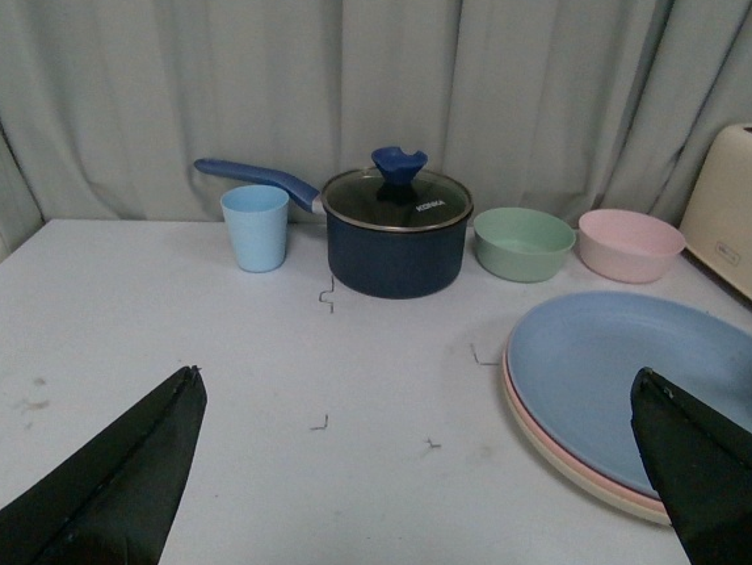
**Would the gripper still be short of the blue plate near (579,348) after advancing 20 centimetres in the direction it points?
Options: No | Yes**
Yes

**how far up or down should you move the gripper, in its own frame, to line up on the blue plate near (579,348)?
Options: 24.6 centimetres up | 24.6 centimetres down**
24.6 centimetres down

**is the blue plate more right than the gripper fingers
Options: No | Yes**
Yes

